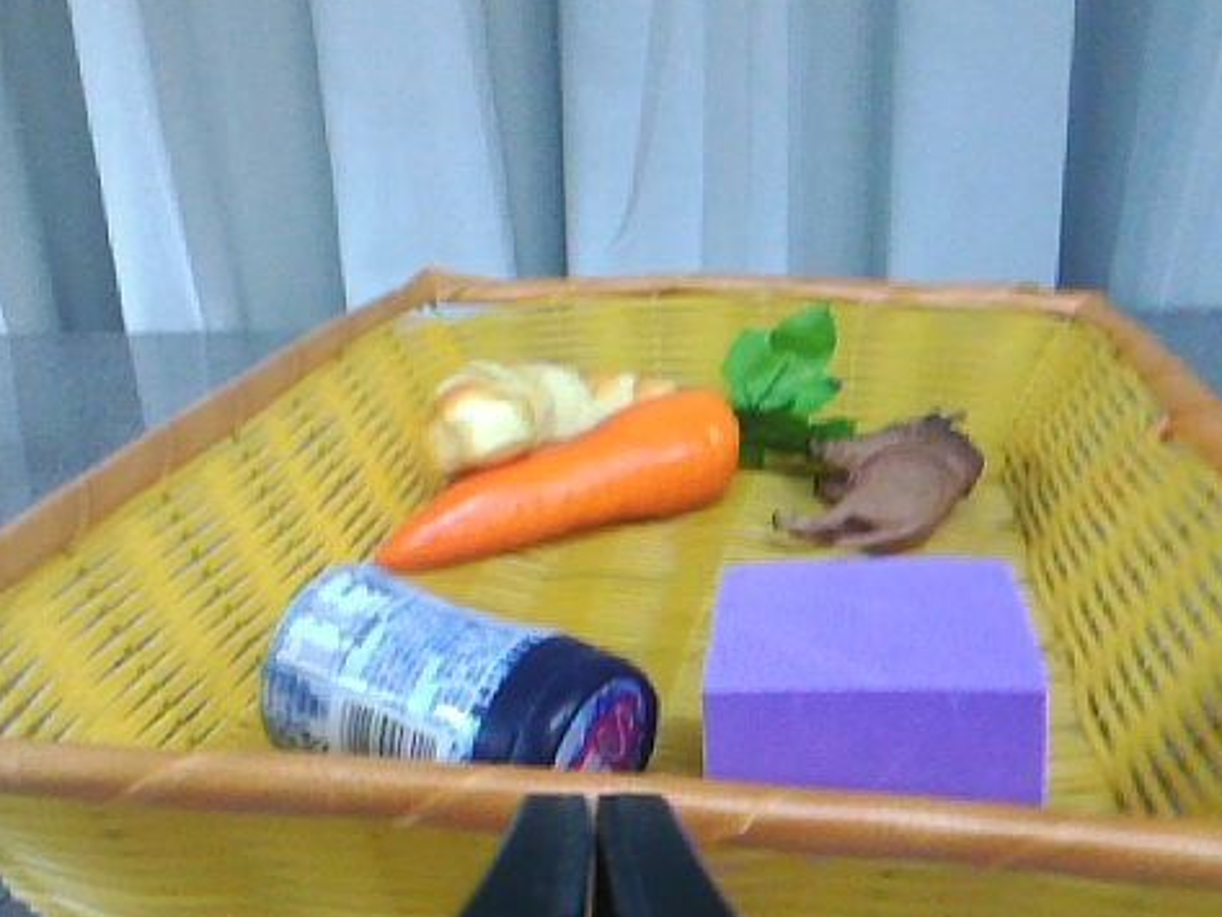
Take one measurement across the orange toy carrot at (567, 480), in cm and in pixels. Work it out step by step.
Real span: about 12.6 cm
Opposite edges: (398, 527), (737, 435)
Span in the image = sqrt((737 - 398)^2 + (527 - 435)^2) = 351 px
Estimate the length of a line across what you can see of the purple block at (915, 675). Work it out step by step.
Real span: about 5.9 cm
Opposite edges: (707, 663), (1045, 683)
Span in the image = sqrt((1045 - 707)^2 + (683 - 663)^2) = 339 px
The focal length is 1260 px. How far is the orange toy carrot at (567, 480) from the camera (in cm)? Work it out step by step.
Distance = focal length * real span / span in the image = 1260 * 12.6 / 351 = 45.2 cm
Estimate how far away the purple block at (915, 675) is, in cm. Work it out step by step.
Distance = focal length * real span / span in the image = 1260 * 5.9 / 339 = 21.9 cm
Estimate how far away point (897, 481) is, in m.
0.421
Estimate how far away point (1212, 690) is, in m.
0.275
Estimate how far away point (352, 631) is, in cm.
27.8
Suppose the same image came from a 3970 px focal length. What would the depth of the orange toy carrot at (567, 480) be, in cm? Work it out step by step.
Distance = focal length * real span / span in the image = 3970 * 12.6 / 351 = 142.5 cm
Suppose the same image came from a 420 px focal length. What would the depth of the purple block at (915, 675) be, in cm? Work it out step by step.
Distance = focal length * real span / span in the image = 420 * 5.9 / 339 = 7.3 cm
